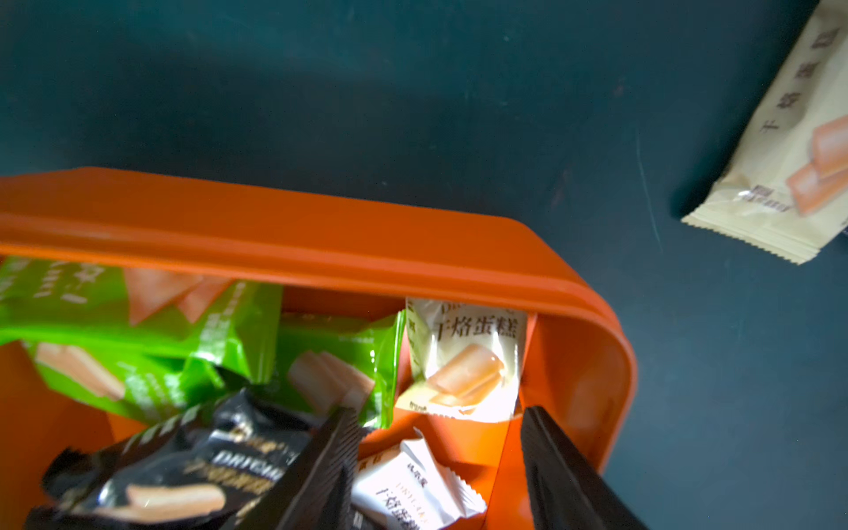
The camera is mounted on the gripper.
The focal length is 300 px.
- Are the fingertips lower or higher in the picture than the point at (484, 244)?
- Lower
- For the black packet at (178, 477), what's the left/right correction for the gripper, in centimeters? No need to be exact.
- Left 8 cm
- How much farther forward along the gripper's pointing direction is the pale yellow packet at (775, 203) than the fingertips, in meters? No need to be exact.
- ~0.04 m
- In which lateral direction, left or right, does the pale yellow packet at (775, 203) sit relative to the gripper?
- Right
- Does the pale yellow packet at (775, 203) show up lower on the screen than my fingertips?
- No
